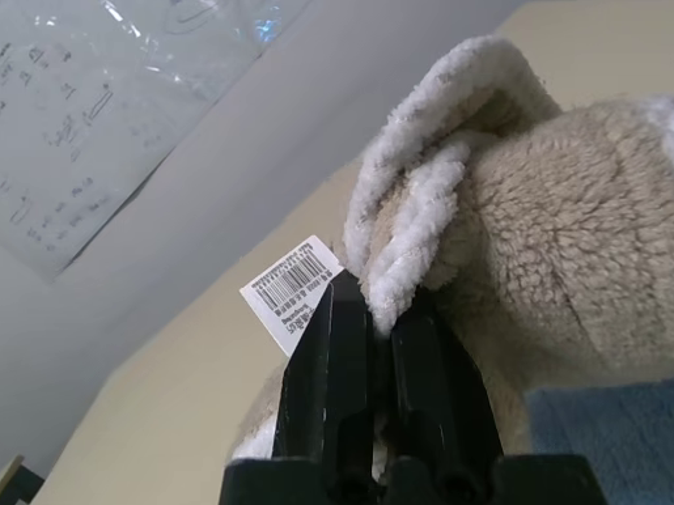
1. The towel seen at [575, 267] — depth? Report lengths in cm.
10.3 cm
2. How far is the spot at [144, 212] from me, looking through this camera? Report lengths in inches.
51.4 in
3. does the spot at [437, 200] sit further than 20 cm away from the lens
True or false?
false
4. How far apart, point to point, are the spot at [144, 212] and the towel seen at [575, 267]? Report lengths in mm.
1324 mm
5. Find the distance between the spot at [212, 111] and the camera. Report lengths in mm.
1221 mm
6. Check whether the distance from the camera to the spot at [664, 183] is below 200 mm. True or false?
true
